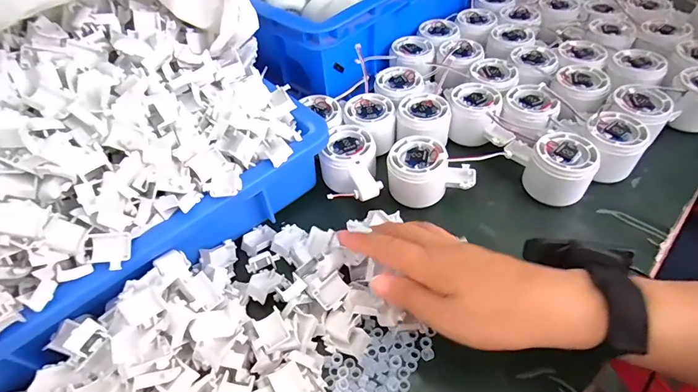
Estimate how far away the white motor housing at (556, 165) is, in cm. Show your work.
Endpoints: (523, 165), (599, 165)
True size ≈ 7.6 cm
Size in the image = 599 − 523 = 76 px
Focal length ≈ 390 px
Depth = focal length × true size ÷ size in the image = 390 × 7.6 ÷ 76 = 39.0 cm
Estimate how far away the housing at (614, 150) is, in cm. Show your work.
Endpoints: (613, 110), (613, 183)
True size ≈ 7.4 cm
Size in the image = 183 − 110 = 73 px
Depth = focal length × true size ÷ size in the image = 390 × 7.4 ÷ 73 = 39.5 cm
